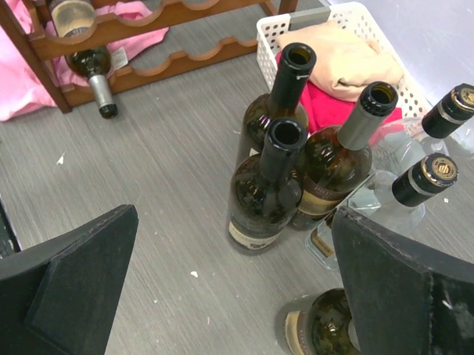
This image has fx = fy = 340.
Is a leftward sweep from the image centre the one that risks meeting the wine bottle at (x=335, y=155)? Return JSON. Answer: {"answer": "no"}
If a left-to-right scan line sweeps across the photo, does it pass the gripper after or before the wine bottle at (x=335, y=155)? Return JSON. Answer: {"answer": "before"}
